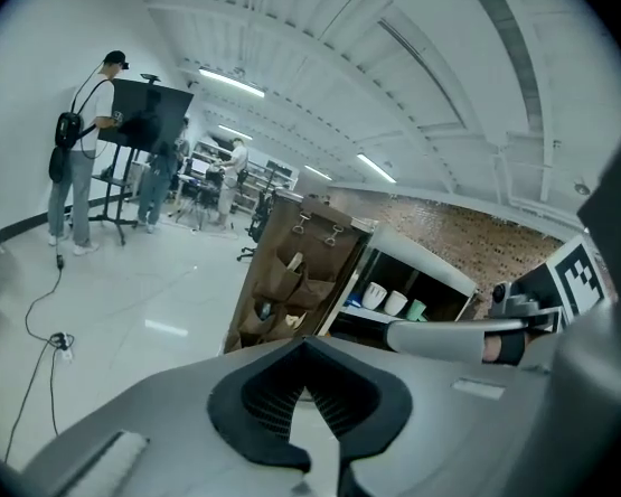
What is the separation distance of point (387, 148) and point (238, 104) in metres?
3.379

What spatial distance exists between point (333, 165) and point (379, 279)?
12.871 feet

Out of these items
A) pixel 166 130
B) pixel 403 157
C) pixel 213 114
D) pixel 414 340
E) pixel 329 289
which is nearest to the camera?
pixel 414 340

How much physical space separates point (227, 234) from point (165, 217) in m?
1.070

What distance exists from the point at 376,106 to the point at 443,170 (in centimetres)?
166.7

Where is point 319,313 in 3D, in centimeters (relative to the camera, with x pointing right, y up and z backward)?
(3.2, -22.4, -55.9)

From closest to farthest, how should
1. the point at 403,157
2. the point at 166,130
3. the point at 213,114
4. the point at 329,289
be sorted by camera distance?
the point at 329,289 → the point at 166,130 → the point at 403,157 → the point at 213,114

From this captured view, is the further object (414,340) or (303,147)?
(303,147)

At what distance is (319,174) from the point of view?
4.394 meters

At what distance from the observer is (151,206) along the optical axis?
1.549m

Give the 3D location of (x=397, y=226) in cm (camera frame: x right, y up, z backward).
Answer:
(197.6, 48.6, -362.4)

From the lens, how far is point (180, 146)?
137.9 cm

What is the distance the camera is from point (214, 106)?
294.9cm

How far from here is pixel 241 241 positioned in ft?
8.934

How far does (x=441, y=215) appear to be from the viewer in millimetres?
2969

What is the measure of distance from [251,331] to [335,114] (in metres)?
3.260

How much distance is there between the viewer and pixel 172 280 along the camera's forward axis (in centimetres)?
116.4

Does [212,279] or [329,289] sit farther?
[212,279]

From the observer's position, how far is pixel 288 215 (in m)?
0.456

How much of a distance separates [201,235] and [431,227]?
4158mm

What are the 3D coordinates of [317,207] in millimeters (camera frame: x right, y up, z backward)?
(18, 107, -435)

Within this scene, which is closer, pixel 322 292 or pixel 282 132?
pixel 322 292

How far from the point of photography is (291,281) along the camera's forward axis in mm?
465
